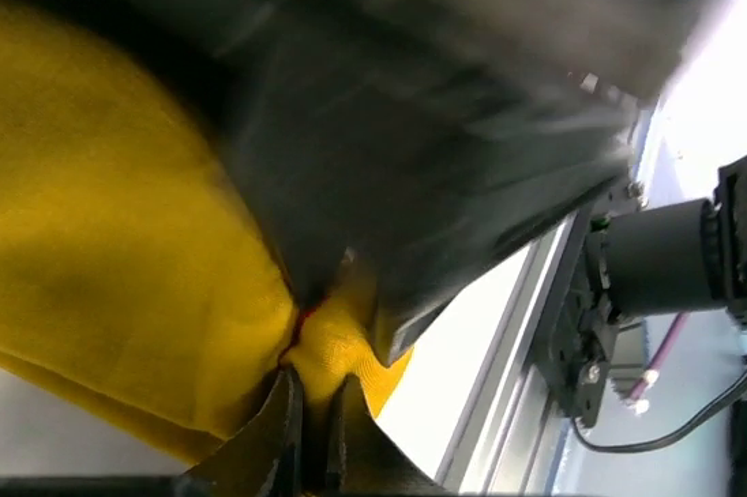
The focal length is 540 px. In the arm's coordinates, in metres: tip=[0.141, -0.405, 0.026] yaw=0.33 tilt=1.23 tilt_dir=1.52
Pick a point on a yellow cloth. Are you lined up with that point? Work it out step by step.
Yellow cloth: pixel (78, 234)
Going straight down, the gripper lands at: (325, 384)
Offset right in the image ≈ -0.065 m
Offset up in the image ≈ 0.030 m
Image right, in the arm's axes = (cos(yaw), sin(yaw)) = (cos(0.33), sin(0.33)) = (0.946, 0.324)
Image up, in the arm's axes = (-sin(yaw), cos(yaw)) = (-0.324, 0.946)
Move = offset right · image right + offset up · image up = -0.065 · (0.946, 0.324) + 0.030 · (-0.324, 0.946) = (-0.071, 0.007) m
New position = tip + move = (0.141, -0.405) + (-0.071, 0.007) = (0.070, -0.398) m
Distance to move = √((-0.071)² + 0.007²) = 0.071 m
Lined up (within 0.02 m)? 0.071 ≥ 0.02, so no
